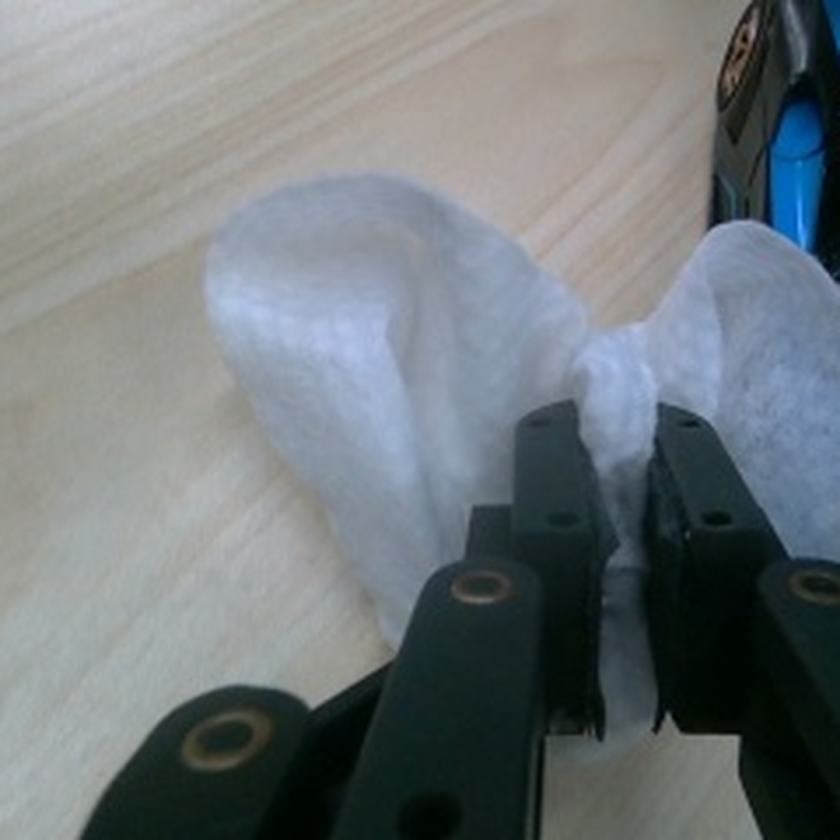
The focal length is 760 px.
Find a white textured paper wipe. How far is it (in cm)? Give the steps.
Location: (404, 337)
Opposite edges: (337, 532), (806, 259)
Size in the image = sqrt((806 - 337)^2 + (532 - 259)^2) = 543 px
Physical size: about 6.5 cm
Distance = focal length * physical size / size in the image = 760 * 6.5 / 543 = 9.1 cm
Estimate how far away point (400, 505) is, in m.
0.090
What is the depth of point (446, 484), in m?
0.093
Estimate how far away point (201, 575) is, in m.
0.104
